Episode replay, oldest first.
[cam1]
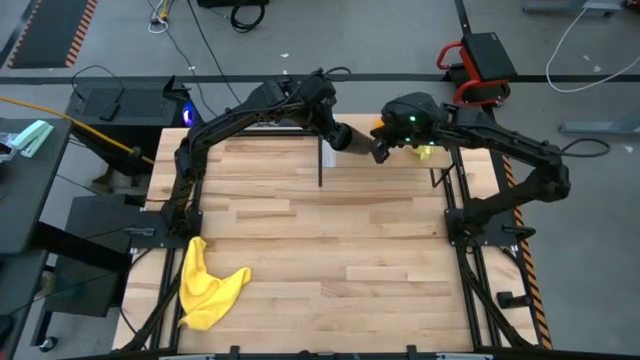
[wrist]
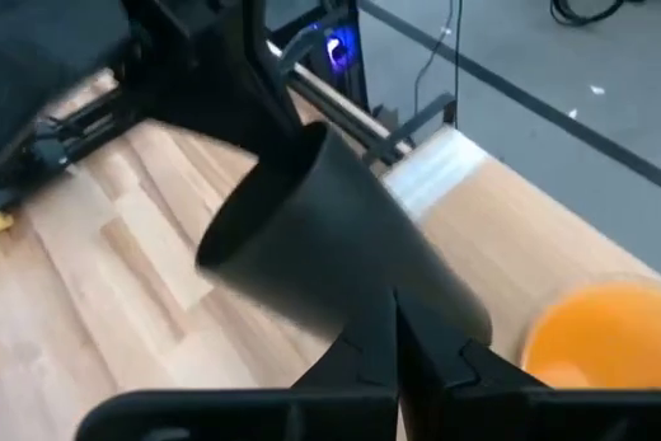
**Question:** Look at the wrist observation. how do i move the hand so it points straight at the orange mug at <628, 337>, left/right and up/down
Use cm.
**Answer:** right: 10.8 cm, down: 5.1 cm

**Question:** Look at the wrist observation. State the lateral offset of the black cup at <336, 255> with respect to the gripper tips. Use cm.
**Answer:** left: 1.9 cm

